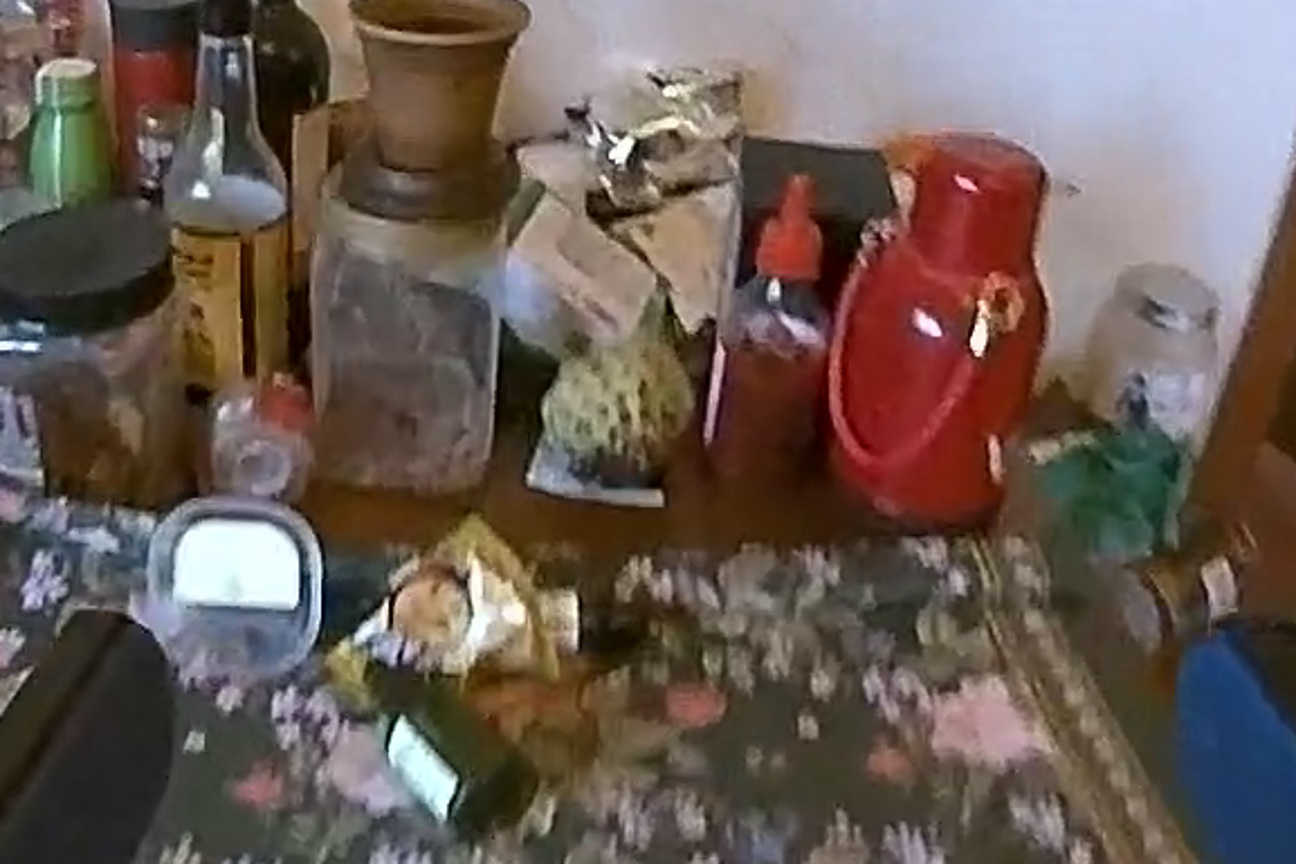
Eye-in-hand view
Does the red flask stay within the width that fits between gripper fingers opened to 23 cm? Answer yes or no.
yes
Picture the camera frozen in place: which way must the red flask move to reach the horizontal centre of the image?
left
